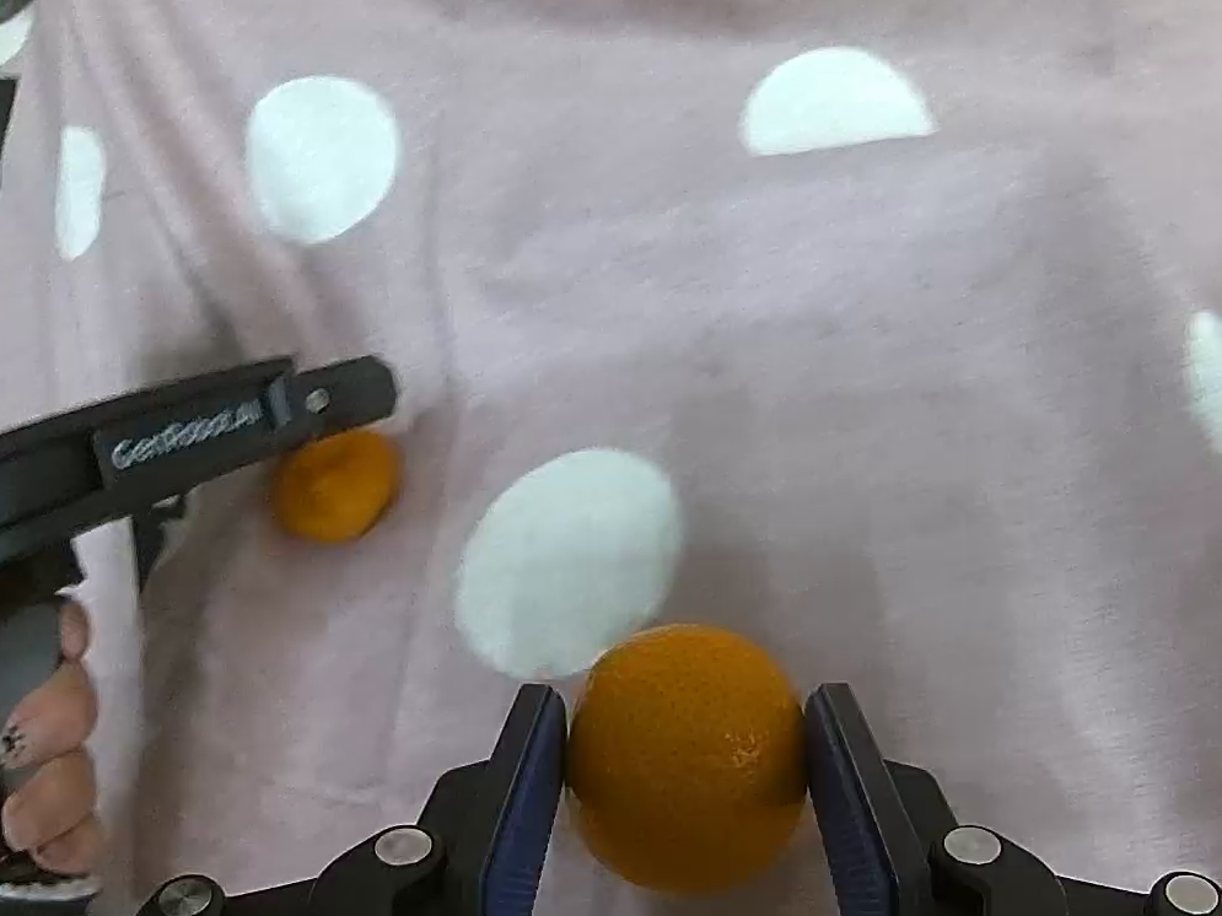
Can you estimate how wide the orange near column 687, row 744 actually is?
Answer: 3.6 cm
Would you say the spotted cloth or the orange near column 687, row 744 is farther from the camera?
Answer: the spotted cloth
